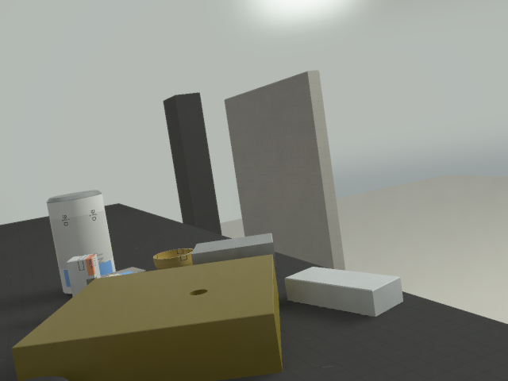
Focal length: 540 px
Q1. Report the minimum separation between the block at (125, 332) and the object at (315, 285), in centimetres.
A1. 0.8

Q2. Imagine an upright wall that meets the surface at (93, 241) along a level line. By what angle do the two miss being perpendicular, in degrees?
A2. 90

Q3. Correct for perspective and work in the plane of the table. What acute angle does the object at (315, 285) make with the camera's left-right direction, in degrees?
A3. 48

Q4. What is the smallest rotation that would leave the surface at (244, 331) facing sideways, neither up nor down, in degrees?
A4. 0

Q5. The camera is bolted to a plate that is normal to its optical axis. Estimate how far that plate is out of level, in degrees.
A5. 84

